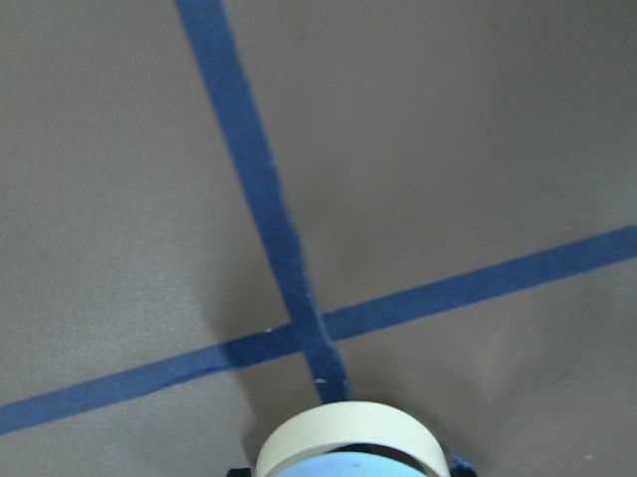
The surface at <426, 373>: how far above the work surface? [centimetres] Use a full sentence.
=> Measured up from the work surface, the surface at <426, 373> is at 0 centimeters.
